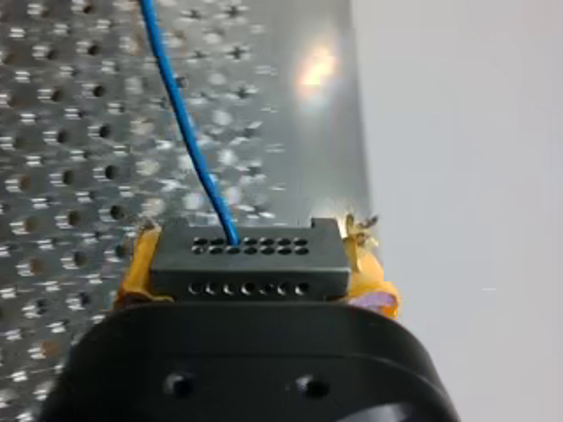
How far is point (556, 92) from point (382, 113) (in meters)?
0.112

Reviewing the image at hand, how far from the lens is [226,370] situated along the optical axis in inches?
2.92

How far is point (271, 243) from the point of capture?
118 mm

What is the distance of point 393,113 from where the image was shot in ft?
1.012

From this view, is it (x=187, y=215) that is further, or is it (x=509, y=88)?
(x=509, y=88)

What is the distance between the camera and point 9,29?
0.259 meters

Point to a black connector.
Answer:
[238,257]

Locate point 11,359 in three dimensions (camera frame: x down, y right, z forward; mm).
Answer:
(72, -130, 248)

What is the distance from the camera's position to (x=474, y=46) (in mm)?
320

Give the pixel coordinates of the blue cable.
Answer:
[180, 123]

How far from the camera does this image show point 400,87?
310 mm

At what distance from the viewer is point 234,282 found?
10.9cm

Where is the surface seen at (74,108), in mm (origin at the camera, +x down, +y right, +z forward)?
(-50, -101, 255)

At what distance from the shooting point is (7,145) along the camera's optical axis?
25.0cm

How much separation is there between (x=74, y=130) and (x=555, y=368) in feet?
1.032

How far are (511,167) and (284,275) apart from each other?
0.849ft

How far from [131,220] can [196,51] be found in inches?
3.70

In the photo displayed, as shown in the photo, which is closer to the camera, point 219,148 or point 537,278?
point 219,148
